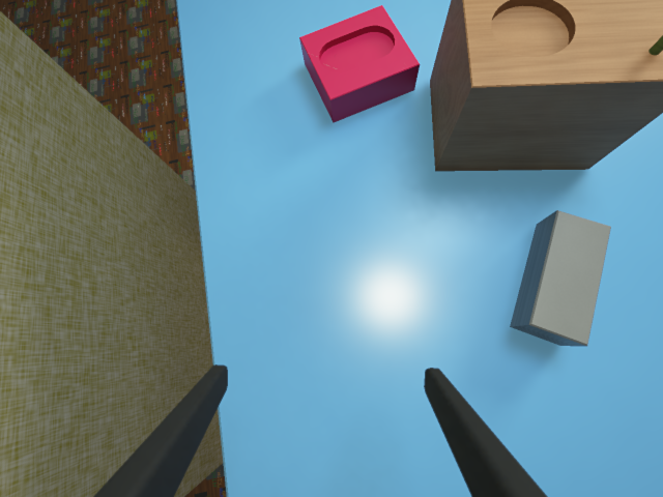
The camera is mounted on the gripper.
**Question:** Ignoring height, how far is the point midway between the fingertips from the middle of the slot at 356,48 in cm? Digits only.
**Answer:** 20.9

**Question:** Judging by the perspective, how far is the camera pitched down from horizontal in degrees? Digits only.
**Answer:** 73

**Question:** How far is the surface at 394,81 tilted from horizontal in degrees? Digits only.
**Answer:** 89

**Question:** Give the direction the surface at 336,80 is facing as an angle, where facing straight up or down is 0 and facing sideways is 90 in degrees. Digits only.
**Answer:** 0

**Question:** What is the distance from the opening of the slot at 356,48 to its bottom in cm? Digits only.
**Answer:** 0.5

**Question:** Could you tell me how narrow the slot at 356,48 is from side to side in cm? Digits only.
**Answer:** 3.0

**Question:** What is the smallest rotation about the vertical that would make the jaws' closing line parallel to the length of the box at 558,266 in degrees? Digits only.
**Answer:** 69

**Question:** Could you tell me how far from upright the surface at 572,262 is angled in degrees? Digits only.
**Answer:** 90

